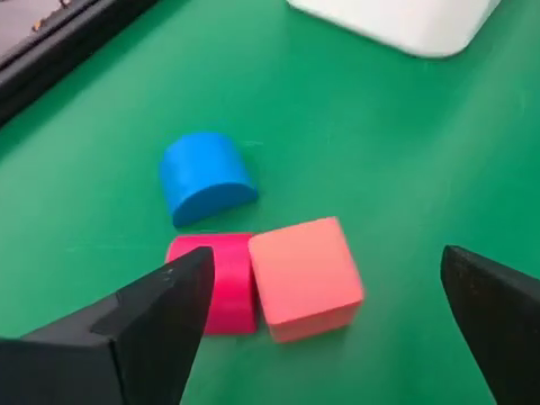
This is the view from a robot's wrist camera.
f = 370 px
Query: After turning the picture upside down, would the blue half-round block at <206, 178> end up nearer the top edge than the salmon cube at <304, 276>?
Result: no
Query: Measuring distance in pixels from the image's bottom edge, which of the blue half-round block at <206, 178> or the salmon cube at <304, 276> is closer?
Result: the salmon cube
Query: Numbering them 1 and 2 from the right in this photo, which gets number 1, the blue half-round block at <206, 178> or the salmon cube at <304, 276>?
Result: the salmon cube
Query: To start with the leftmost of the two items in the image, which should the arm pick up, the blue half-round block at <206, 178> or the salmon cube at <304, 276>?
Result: the blue half-round block
